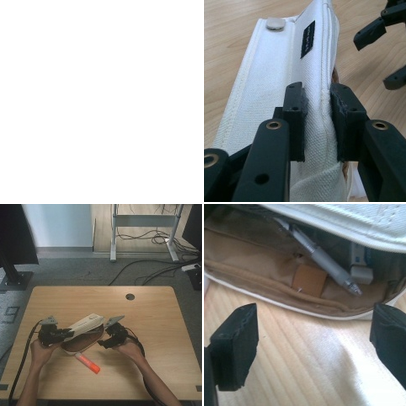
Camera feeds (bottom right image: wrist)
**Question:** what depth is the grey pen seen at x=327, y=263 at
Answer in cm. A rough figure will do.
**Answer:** The grey pen seen at x=327, y=263 sits about 15 cm away.

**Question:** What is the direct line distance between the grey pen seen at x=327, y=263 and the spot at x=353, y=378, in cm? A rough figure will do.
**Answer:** It comes to 9 cm.

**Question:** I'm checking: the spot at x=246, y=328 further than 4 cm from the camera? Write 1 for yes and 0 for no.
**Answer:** 1

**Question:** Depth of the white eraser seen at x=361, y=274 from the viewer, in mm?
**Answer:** Its depth is about 150 mm.

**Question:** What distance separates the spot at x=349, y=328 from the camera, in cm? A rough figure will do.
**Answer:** The depth is 15 cm.

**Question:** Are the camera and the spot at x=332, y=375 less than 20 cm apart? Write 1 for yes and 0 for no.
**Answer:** 1

